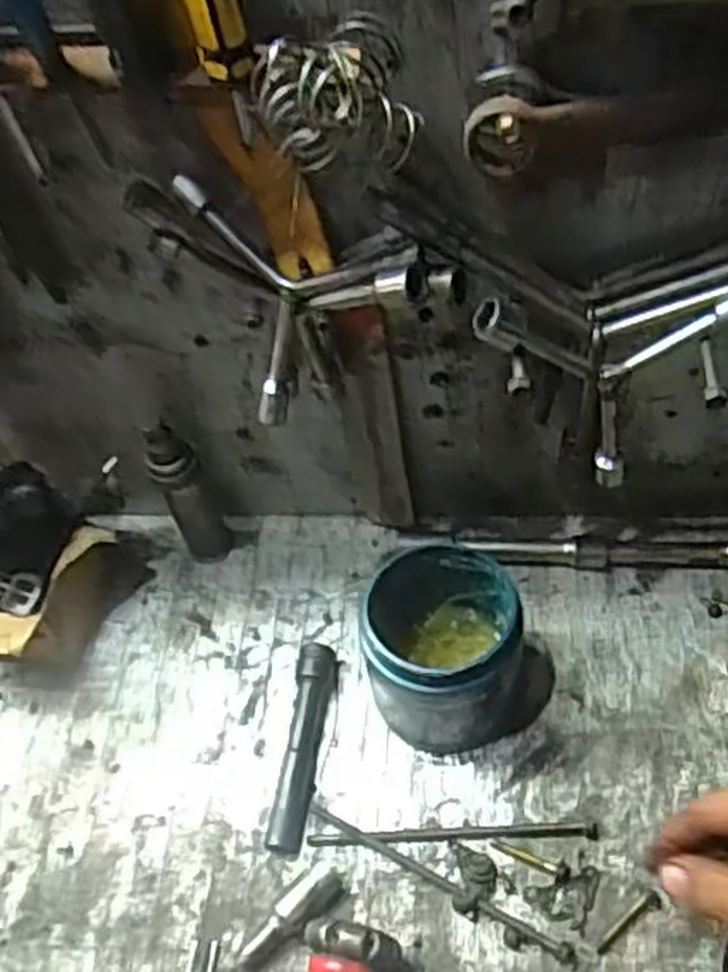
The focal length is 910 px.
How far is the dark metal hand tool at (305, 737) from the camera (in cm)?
56.1
